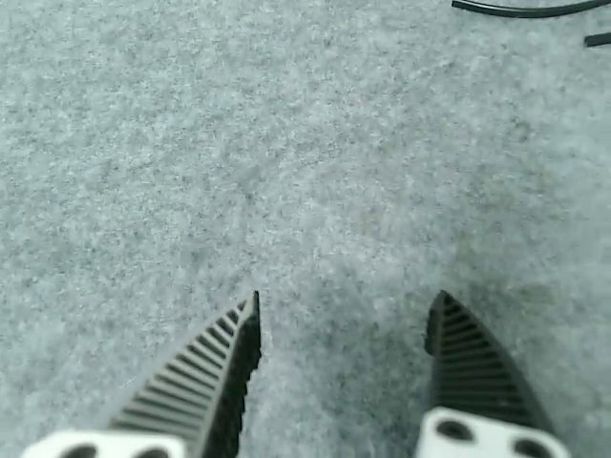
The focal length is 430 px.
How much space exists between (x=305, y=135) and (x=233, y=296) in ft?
0.286

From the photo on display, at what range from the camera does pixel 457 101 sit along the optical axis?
0.213 metres

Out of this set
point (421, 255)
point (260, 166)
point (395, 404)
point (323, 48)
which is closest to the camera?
point (395, 404)

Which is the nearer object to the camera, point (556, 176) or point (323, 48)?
point (556, 176)

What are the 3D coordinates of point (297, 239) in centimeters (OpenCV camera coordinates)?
(-0.3, 0.4, 19.2)

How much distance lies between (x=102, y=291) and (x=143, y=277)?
0.019 metres

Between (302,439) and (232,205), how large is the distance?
105 millimetres

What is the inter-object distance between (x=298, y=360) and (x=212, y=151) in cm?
11.2

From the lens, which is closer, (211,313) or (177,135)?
(211,313)

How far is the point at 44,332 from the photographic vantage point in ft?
0.616

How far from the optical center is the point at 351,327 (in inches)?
6.82

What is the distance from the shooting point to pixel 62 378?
0.178 metres

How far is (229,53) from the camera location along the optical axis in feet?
0.801

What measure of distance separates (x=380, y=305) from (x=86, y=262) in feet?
0.442

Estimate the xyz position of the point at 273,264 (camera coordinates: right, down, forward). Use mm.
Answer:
(-13, 15, 188)

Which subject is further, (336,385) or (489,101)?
(489,101)

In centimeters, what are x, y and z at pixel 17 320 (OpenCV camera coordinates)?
(-12.7, 4.0, 19.1)

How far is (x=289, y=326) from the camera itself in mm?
176

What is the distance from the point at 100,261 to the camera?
0.199m

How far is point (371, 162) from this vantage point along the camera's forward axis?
0.204m

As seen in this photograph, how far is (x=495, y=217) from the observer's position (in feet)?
0.609

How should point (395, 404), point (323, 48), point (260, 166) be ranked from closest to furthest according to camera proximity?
point (395, 404) → point (260, 166) → point (323, 48)
